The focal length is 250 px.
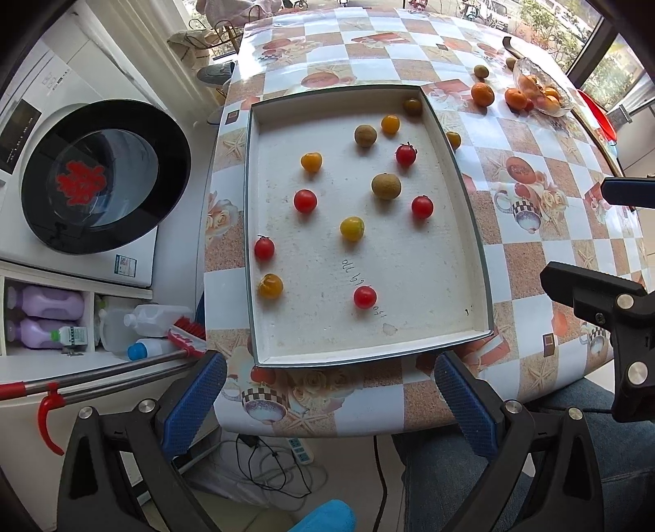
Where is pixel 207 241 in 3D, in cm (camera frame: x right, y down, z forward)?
(-13.7, -4.3, 25.8)

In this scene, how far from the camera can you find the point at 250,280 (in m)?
0.212

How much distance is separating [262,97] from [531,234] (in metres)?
0.394

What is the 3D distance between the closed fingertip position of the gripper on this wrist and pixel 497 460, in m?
0.100

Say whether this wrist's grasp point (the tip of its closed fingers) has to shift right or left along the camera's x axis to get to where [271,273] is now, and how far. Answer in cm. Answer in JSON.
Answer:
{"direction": "left", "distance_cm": 5.6}

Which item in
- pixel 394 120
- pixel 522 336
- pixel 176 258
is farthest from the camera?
pixel 176 258

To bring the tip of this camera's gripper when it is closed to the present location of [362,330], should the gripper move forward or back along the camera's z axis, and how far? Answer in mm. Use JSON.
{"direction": "forward", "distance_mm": 94}

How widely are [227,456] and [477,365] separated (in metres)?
0.997

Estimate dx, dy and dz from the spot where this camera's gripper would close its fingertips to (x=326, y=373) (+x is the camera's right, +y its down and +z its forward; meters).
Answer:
(-0.003, 0.052, 0.092)

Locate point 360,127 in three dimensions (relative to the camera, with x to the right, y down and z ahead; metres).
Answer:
(0.032, -0.162, 0.231)

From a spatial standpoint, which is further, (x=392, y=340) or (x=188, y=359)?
(x=188, y=359)

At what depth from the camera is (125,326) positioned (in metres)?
0.649

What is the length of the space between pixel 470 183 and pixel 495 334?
167 mm

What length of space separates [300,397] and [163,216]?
695 mm

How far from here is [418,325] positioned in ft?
0.724

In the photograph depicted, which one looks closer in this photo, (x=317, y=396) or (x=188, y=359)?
(x=317, y=396)

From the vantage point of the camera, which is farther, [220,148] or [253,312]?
[220,148]

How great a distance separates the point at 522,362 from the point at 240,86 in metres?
0.528

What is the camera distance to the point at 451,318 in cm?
21.9

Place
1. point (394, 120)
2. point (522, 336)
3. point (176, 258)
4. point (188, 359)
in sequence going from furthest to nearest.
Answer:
1. point (176, 258)
2. point (188, 359)
3. point (394, 120)
4. point (522, 336)

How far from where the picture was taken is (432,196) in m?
0.237

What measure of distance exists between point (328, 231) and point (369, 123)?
14.6 cm

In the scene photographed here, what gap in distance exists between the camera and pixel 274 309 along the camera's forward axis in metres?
0.235

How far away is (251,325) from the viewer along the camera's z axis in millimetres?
204

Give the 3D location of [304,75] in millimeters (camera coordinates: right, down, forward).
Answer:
(-38, -300, 281)

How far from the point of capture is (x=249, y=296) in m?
0.207

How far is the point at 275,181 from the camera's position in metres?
0.254
